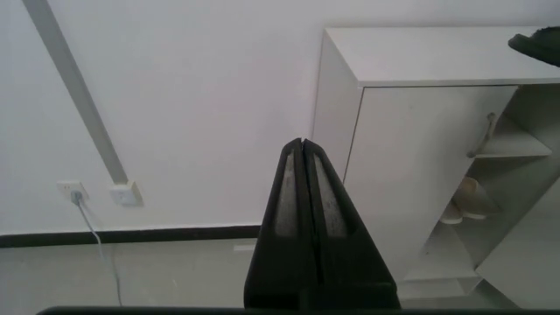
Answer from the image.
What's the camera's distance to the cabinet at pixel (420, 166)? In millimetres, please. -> 515 mm
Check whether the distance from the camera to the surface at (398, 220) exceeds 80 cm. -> No
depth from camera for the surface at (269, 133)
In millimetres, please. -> 778 mm
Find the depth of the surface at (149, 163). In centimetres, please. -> 81.7 cm
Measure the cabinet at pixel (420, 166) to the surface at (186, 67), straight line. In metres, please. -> 0.533 m
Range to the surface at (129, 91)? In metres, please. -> 0.674 m
